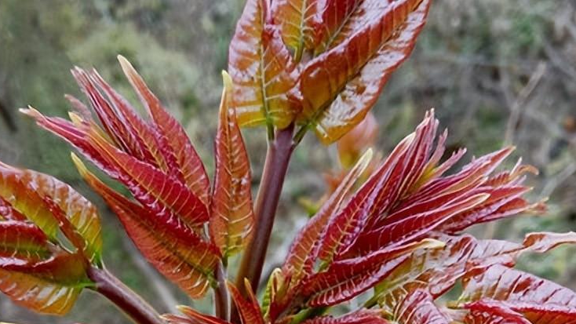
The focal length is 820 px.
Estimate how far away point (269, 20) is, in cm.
19.7
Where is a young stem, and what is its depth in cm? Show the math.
Position in the image: (267, 206)
Edges: (242, 289), (289, 126)
Apparent size = sqrt((289 - 242)^2 + (289 - 126)^2) = 170 px
True size: about 4.4 cm
Distance = focal length * true size / apparent size = 820 * 4.4 / 170 = 21.2 cm
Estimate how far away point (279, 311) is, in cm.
20.6
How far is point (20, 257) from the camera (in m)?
0.185
